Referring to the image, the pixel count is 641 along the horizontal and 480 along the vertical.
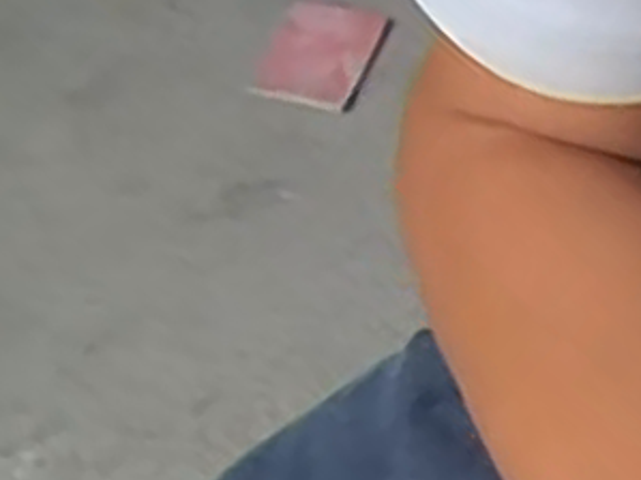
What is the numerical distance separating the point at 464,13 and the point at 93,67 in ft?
2.500

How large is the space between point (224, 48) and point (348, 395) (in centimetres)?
71.7

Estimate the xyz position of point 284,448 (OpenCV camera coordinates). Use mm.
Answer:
(-12, 69, 462)

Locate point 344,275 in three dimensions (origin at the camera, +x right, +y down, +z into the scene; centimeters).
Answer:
(1.5, 2.2, 84.6)

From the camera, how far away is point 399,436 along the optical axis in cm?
42.9

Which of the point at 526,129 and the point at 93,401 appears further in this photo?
the point at 93,401

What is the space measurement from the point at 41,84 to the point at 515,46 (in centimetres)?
73.0

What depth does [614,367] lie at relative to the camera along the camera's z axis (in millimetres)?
280

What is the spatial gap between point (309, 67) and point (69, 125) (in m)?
0.177

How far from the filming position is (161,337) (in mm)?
832

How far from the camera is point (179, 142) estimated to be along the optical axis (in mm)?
1068

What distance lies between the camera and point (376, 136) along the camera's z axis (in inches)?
37.97

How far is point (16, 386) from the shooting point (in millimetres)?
821

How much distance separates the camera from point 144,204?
0.928m

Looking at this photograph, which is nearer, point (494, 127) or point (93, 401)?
point (494, 127)

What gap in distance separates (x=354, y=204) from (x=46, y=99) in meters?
0.249

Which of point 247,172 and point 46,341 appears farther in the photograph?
point 247,172

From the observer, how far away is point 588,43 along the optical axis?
0.294m

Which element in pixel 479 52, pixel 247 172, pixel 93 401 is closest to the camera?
pixel 479 52

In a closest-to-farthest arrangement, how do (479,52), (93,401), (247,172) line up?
(479,52) → (93,401) → (247,172)

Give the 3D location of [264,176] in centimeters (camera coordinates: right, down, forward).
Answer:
(-3.7, -4.3, 93.6)

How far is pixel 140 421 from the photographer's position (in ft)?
2.610
